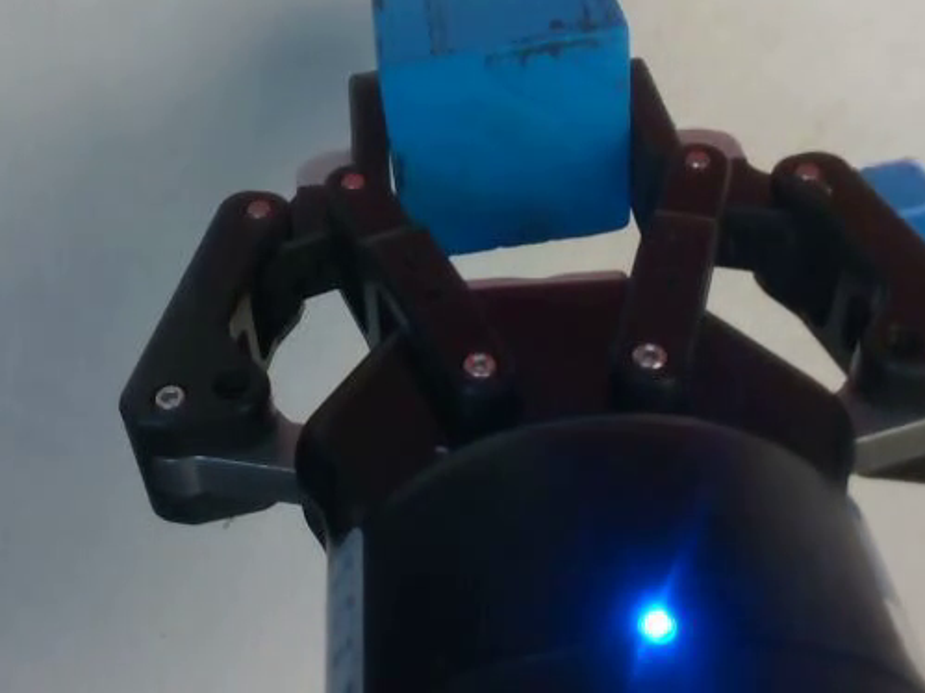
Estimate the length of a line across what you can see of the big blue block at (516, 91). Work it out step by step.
Physical span ≈ 4.1 cm
Edges: (386, 112), (626, 75)
Span in the image = √((626 - 386)² + (112 - 75)²) = 243 px
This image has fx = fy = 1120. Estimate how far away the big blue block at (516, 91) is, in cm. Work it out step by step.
Depth = focal length × physical span / span in the image = 1120 × 4.1 / 243 = 18.9 cm
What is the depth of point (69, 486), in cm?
42.2
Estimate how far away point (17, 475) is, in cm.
41.7
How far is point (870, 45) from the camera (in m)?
0.352
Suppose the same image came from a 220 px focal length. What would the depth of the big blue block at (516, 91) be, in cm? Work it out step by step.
Depth = focal length × physical span / span in the image = 220 × 4.1 / 243 = 3.7 cm
